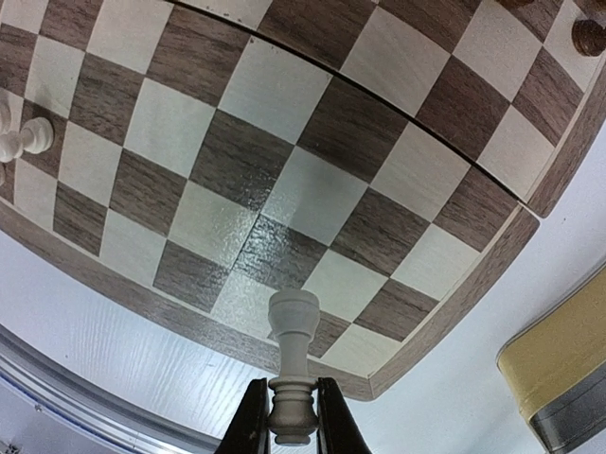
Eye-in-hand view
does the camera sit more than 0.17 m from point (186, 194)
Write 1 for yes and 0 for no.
0
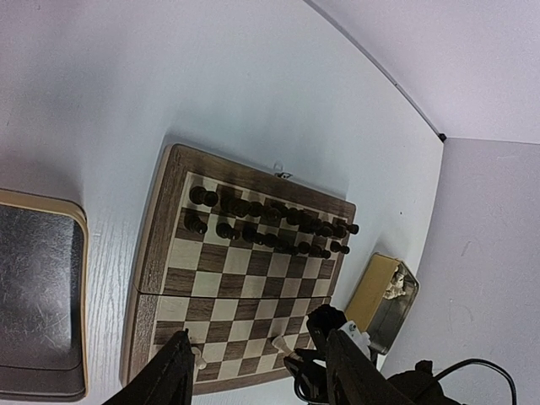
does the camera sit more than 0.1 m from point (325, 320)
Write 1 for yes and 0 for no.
1
